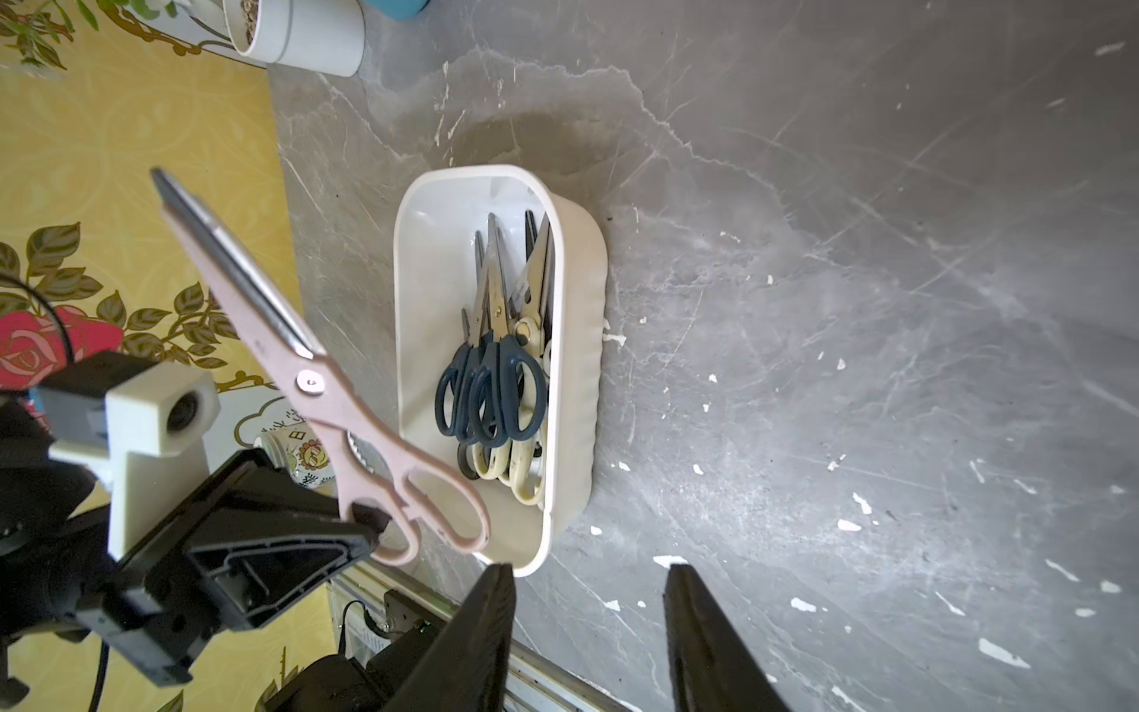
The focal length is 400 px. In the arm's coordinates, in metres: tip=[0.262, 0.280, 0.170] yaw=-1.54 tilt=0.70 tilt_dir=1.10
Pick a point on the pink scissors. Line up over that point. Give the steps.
Pink scissors: pixel (326, 406)
Where the gripper would land: (760, 418)
Offset right in the image ≈ -0.158 m
Offset up in the image ≈ 0.014 m
Image right, in the arm's axes = (cos(yaw), sin(yaw)) = (cos(-1.54), sin(-1.54)) = (0.031, -1.000)
Image up, in the arm's axes = (-sin(yaw), cos(yaw)) = (1.000, 0.031)
Move = offset right * image right + offset up * image up = -0.158 * (0.031, -1.000) + 0.014 * (1.000, 0.031) = (0.009, 0.158) m
Target = tip + move = (0.262, 0.280) + (0.009, 0.158) = (0.271, 0.438) m
Length of the move = sqrt(0.009^2 + 0.158^2) = 0.158 m
Lined up before moving (within 0.02 m)? 0.158 >= 0.02, so no
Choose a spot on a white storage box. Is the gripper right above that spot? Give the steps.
White storage box: pixel (448, 201)
Where the gripper would land: (760, 418)
Offset right in the image ≈ -0.209 m
Offset up in the image ≈ 0.127 m
Image right, in the arm's axes = (cos(yaw), sin(yaw)) = (cos(-1.54), sin(-1.54)) = (0.031, -1.000)
Image up, in the arm's axes = (-sin(yaw), cos(yaw)) = (1.000, 0.031)
Move = offset right * image right + offset up * image up = -0.209 * (0.031, -1.000) + 0.127 * (1.000, 0.031) = (0.121, 0.213) m
Target = tip + move = (0.262, 0.280) + (0.121, 0.213) = (0.383, 0.493) m
Length of the move = sqrt(0.121^2 + 0.213^2) = 0.245 m
Lined up (within 0.02 m)? 0.245 >= 0.02, so no
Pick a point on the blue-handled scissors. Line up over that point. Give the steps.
Blue-handled scissors: pixel (496, 404)
Where the gripper would land: (760, 418)
Offset right in the image ≈ -0.161 m
Offset up in the image ≈ -0.007 m (as if seen from straight overhead; perspective puts the point's pixel above the landing spot)
Image right, in the arm's axes = (cos(yaw), sin(yaw)) = (cos(-1.54), sin(-1.54)) = (0.031, -1.000)
Image up, in the arm's axes = (-sin(yaw), cos(yaw)) = (1.000, 0.031)
Move = offset right * image right + offset up * image up = -0.161 * (0.031, -1.000) + (-0.007) * (1.000, 0.031) = (-0.012, 0.161) m
Target = tip + move = (0.262, 0.280) + (-0.012, 0.161) = (0.250, 0.441) m
Length of the move = sqrt((-0.012)^2 + 0.161^2) = 0.161 m
Lined up before moving (within 0.02 m)? 0.161 >= 0.02, so no
